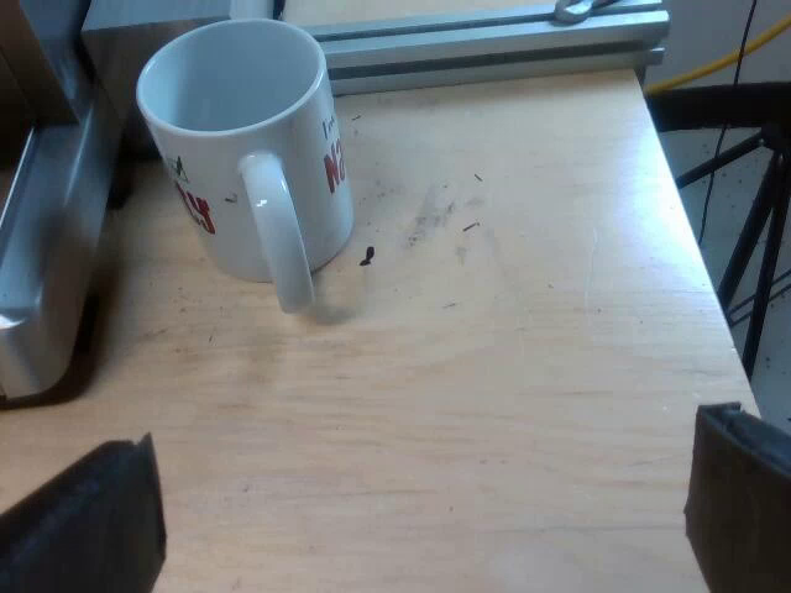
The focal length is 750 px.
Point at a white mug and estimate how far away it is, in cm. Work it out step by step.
Location: (235, 98)
Edge pixels: (207, 26), (314, 268)
Size in pixels = sqrt((314 - 207)**2 + (268 - 26)**2) = 265 px
Real size ~ 12.2 cm
Distance = focal length * real size / size in pixels = 750 * 12.2 / 265 = 34.5 cm
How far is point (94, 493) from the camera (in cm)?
8.9
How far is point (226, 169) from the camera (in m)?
0.317
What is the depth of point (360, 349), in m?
0.351
